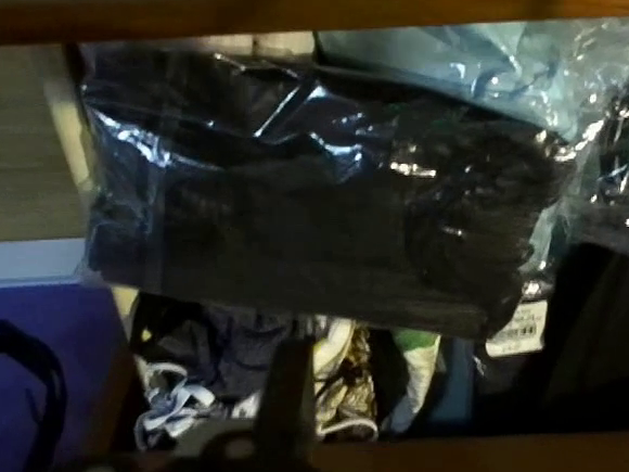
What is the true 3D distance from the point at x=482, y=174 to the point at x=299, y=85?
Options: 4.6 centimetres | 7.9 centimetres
7.9 centimetres
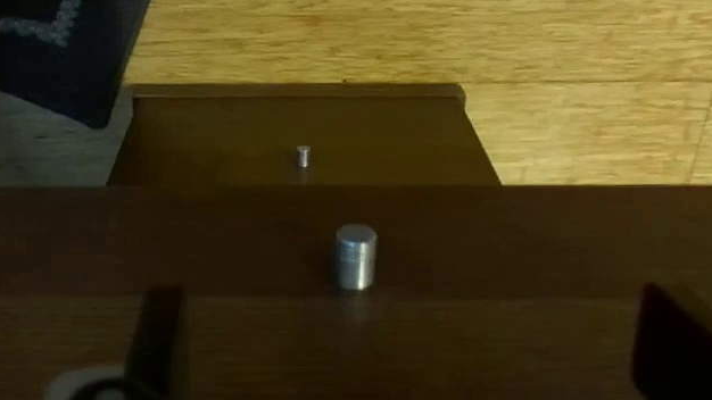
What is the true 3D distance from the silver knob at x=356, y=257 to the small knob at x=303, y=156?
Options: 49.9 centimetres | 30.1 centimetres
49.9 centimetres
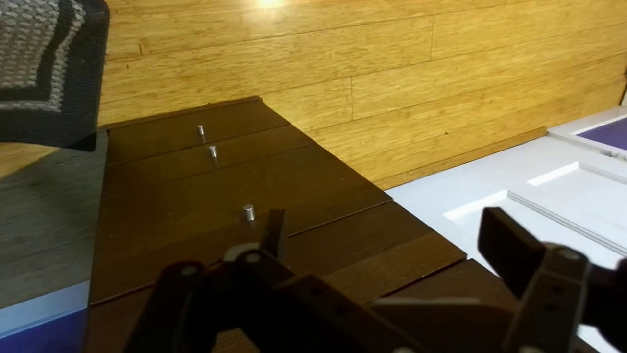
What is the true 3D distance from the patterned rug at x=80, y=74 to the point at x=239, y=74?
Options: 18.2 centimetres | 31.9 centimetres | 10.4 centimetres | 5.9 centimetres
31.9 centimetres
